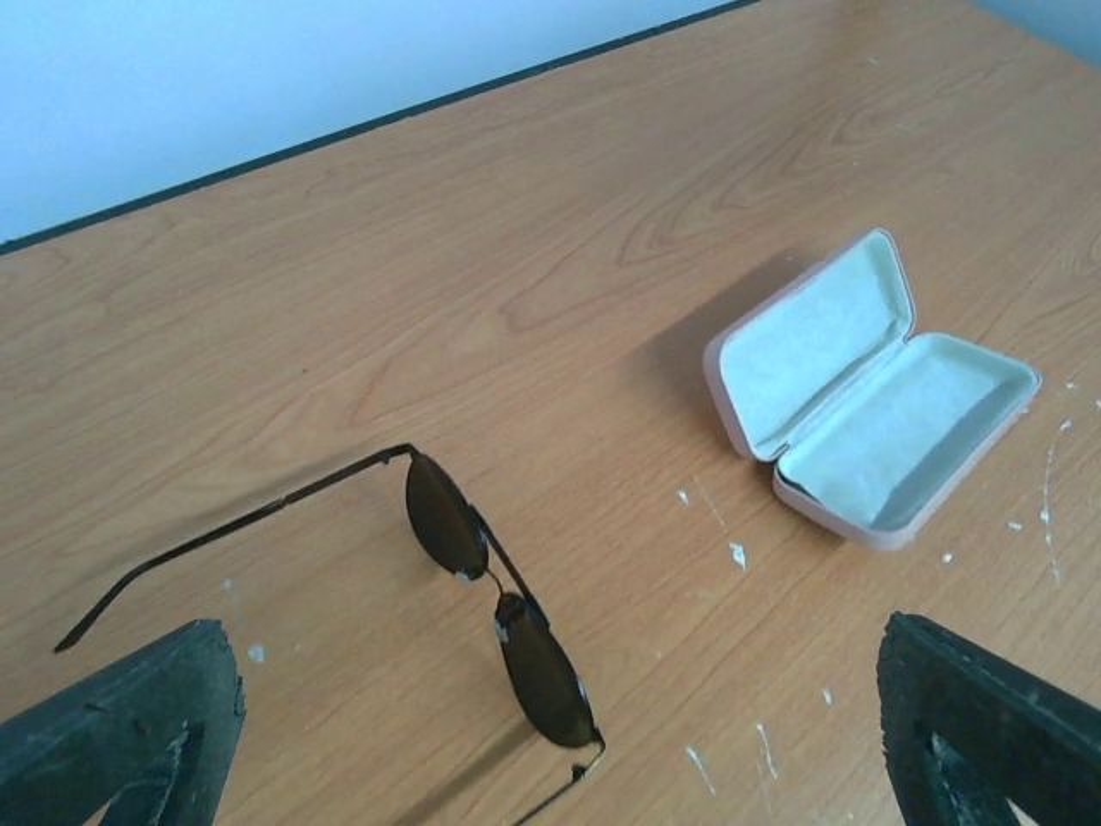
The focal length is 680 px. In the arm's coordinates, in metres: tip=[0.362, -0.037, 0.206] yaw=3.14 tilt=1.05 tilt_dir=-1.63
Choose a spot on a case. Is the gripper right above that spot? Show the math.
Case: pixel (873, 417)
Going straight down, the gripper lands at: (504, 804)
Error right in the image ≈ 0.188 m
Error up in the image ≈ 0.180 m
Image right, in the arm's axes = (cos(yaw), sin(yaw)) = (cos(3.14), sin(3.14)) = (-1.000, 0.002)
Image up, in the arm's axes = (-sin(yaw), cos(yaw)) = (-0.002, -1.000)
Move = error right * image right + error up * image up = 0.188 * (-1.000, 0.002) + 0.180 * (-0.002, -1.000) = (-0.188, -0.180) m
Target = tip + move = (0.362, -0.037) + (-0.188, -0.180) = (0.174, -0.217) m
Distance to move = sqrt((-0.188)^2 + (-0.180)^2) = 0.260 m
Lined up (within 0.02 m)? 0.260 >= 0.02, so no
